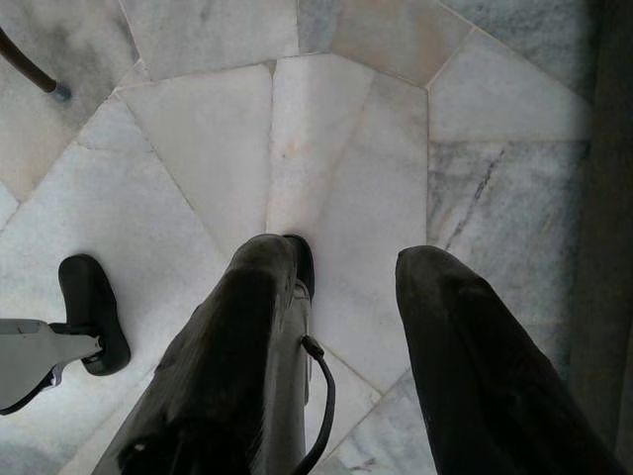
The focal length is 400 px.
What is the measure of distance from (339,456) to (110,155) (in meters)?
0.63

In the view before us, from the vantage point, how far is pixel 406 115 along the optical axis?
2.043 feet

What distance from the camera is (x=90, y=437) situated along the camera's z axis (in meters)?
0.68

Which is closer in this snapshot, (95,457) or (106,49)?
(106,49)

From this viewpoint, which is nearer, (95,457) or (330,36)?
(330,36)

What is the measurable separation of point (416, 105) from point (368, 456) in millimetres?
590

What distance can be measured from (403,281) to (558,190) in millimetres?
653

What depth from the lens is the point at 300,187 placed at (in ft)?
2.08

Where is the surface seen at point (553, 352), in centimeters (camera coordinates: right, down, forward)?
(40.4, 20.0, 66.2)

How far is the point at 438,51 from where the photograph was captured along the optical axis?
61.4cm

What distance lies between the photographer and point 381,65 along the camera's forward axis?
616 millimetres

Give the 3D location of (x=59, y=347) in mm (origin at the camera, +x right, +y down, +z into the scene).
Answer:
(-333, 150, 521)

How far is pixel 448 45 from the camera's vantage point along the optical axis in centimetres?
61.3

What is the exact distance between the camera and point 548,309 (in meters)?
0.65

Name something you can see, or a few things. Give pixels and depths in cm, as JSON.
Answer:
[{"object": "marble floor", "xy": [199, 148], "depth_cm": 62.9}]

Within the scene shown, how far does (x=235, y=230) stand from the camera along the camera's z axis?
0.64 metres

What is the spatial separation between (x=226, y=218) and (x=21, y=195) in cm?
33.5
